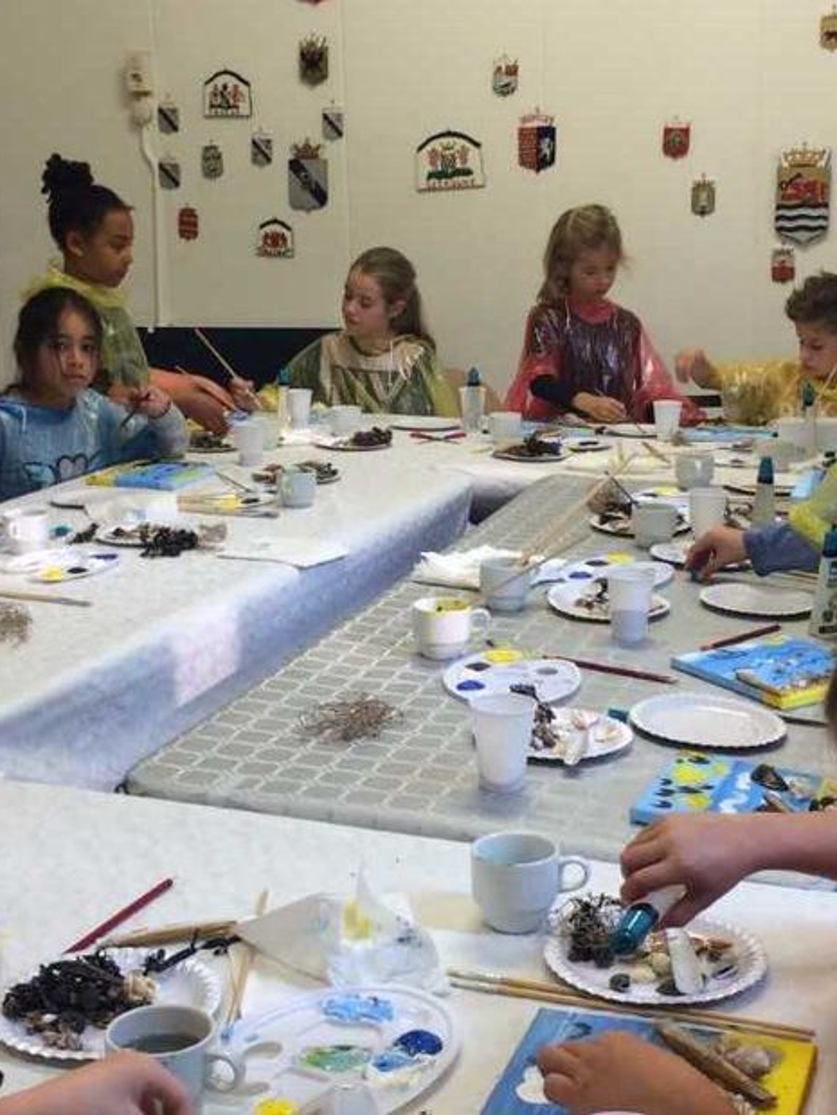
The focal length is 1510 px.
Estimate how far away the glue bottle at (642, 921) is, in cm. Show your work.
Opposite edges: (673, 885), (616, 957)
True span ≈ 8.1 cm
Apparent span = √((673 − 616)² + (957 − 885)²) = 92 px
Depth = focal length × true span / apparent span = 1510 × 8.1 / 92 = 132.9 cm
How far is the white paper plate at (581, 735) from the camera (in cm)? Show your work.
Opposite edges: (532, 729), (631, 745)
True span ≈ 12.5 cm
Apparent span = √((631 − 532)² + (745 − 729)²) = 100 px
Depth = focal length × true span / apparent span = 1510 × 12.5 / 100 = 188.8 cm
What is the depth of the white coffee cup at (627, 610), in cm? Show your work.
Opposite edges: (630, 564), (630, 645)
True span ≈ 12.4 cm
Apparent span = 645 − 564 = 81 px
Depth = focal length × true span / apparent span = 1510 × 12.4 / 81 = 231.2 cm
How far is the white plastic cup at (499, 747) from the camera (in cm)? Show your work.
Opposite edges: (502, 691), (502, 792)
True span ≈ 11.4 cm
Apparent span = 792 − 691 = 101 px
Depth = focal length × true span / apparent span = 1510 × 11.4 / 101 = 170.4 cm
